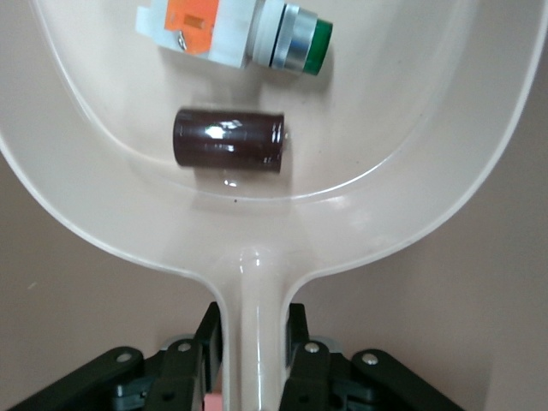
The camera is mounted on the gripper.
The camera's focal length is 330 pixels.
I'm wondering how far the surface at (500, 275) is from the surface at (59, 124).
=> 34.9cm.
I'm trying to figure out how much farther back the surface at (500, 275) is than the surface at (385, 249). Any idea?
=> 14.9cm.
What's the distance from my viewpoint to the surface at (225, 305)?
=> 14.0cm.
